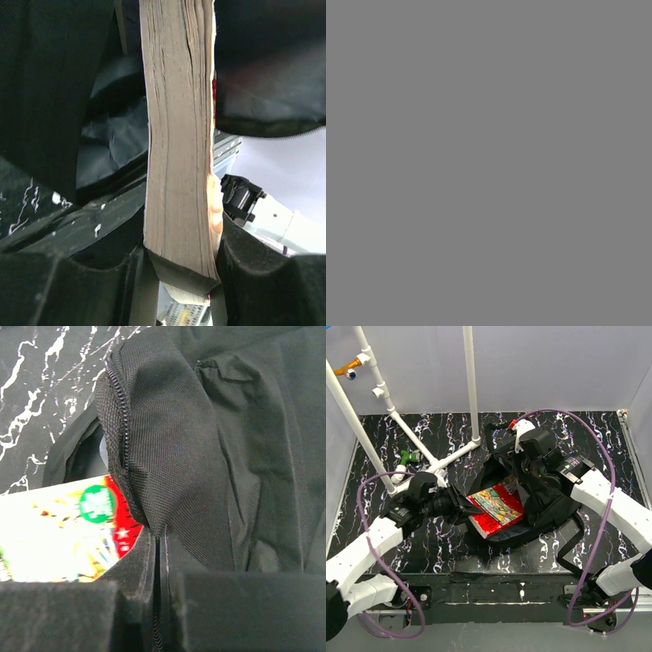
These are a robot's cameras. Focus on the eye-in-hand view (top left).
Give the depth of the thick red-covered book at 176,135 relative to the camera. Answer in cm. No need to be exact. 9
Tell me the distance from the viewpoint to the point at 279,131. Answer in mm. 240
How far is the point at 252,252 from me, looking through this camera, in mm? 75
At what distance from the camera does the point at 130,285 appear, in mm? 67
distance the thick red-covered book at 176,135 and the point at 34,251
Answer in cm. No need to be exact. 29
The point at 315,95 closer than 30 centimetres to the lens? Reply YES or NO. YES
